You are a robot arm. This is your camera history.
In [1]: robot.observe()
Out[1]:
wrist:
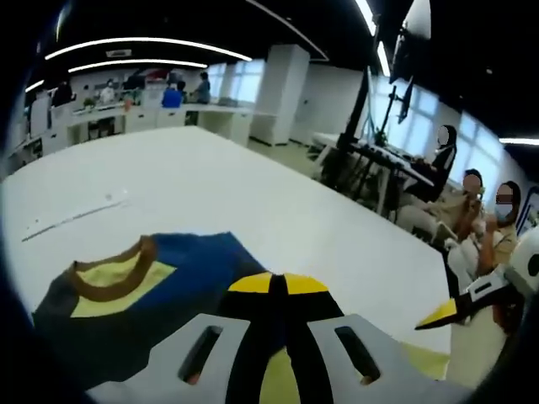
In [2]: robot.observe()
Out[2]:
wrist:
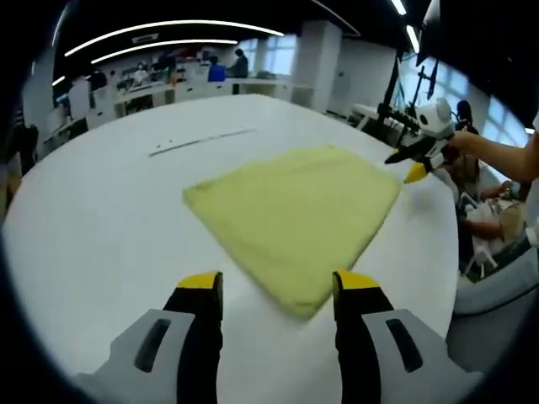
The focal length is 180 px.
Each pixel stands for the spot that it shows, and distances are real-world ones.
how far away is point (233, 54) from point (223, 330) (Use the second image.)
249.5 inches
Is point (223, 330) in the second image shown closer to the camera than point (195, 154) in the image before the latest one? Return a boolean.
true
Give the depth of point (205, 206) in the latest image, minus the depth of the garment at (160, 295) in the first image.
3.3 inches
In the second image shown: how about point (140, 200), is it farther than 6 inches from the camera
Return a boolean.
true
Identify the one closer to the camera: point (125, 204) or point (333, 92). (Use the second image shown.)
point (125, 204)
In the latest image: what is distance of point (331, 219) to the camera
8.9 inches
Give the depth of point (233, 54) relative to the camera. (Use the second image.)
164.5 inches
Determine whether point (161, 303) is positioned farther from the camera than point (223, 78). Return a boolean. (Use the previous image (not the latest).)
false
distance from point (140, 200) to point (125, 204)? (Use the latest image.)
1.0 inches
